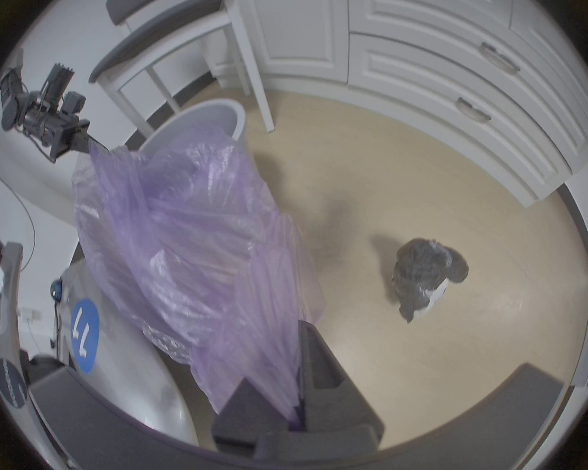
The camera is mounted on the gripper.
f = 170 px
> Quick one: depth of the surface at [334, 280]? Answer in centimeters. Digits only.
32.0
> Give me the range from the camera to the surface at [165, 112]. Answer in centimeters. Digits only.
72.4
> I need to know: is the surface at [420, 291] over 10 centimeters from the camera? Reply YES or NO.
YES
